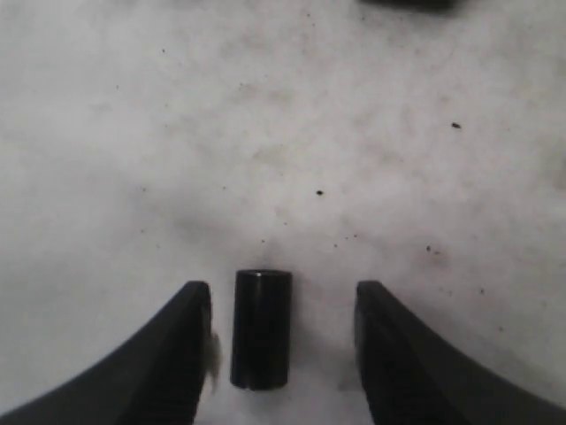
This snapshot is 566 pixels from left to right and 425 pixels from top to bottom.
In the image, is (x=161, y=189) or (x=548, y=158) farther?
(x=161, y=189)

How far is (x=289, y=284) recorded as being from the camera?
13.5 centimetres

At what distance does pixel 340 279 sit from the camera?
5.56 inches

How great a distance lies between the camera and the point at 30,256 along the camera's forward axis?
16.2 centimetres

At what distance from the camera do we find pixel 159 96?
16.2 cm

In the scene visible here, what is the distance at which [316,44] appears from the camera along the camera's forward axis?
0.154 m

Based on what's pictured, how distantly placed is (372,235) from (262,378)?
2.18 inches

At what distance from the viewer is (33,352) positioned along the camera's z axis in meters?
0.157

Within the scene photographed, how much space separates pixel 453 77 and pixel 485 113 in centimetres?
1.6

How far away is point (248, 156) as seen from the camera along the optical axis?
0.153 meters

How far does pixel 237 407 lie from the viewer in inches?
5.58

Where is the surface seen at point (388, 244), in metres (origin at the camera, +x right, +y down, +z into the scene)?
(0.034, 0.016, 0.140)

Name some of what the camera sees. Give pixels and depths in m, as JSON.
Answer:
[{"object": "sleeve", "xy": [263, 330], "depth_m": 0.128}]

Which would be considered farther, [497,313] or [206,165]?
[206,165]

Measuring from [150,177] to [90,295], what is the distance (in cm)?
4.7

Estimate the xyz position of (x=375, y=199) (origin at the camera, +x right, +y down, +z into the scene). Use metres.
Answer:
(0.031, 0.002, 0.143)

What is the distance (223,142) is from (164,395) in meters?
0.094
